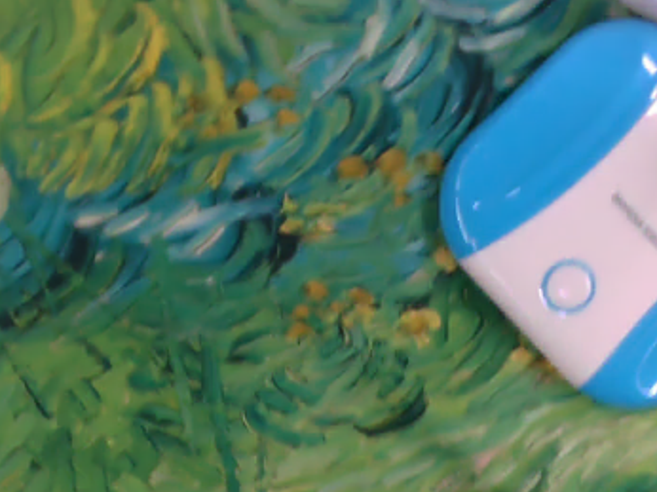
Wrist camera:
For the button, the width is 26 mm.
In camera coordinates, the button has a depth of 433 mm.
